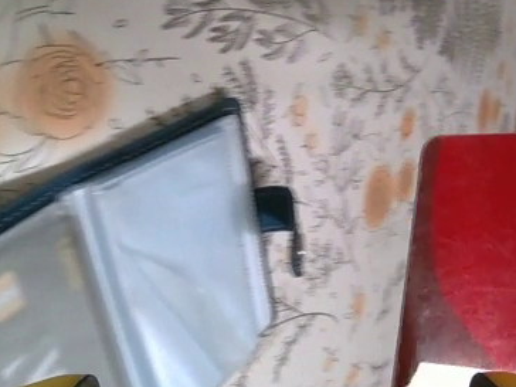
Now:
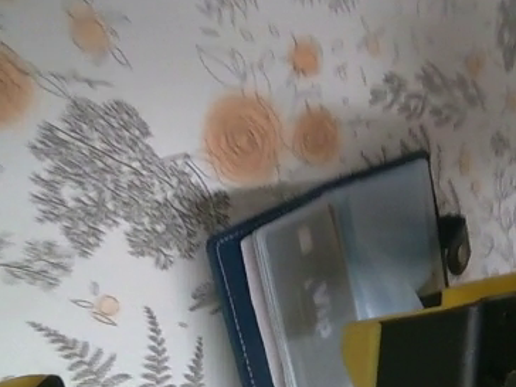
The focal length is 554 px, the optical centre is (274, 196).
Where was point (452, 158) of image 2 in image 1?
[285, 104]
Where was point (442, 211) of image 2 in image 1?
[267, 182]
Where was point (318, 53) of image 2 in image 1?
out of view
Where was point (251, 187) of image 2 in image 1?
out of view
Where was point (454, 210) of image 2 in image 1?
[283, 177]
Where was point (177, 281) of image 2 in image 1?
out of view
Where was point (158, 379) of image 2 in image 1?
out of view
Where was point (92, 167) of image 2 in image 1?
out of view
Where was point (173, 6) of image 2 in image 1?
out of view
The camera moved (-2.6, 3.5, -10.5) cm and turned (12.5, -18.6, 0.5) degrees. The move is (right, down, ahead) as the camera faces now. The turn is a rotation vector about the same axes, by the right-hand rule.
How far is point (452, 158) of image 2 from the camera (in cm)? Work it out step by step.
Match in image 1: (285, 104)
Lens distortion: small
With the camera's turn undone = (285, 104) rotated by (-12.5, 18.6, -0.5) degrees = (472, 224)
Disparity in y = 224 - 158 = 66 px
Pixels from centre = 224 - 196 = 28 px
Depth = (focal length * move down - pixels from centre * move ahead) / disparity = (554 * 3.5 - 28 * (-10.5)) / 66 = (1939 - (-294)) / 66 = 2233 / 66 = 33.8 cm
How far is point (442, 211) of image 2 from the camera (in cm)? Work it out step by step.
Match in image 1: (267, 182)
Lens distortion: small
With the camera's turn undone = (267, 182) rotated by (-12.5, 18.6, -0.5) degrees = (456, 307)
Disparity in y = 307 - 211 = 96 px
Pixels from centre = 307 - 196 = 111 px
Depth = (focal length * move down - pixels from centre * move ahead) / disparity = (554 * 3.5 - 111 * (-10.5)) / 96 = (1939 - (-1165.5)) / 96 = 3104.5 / 96 = 32.3 cm
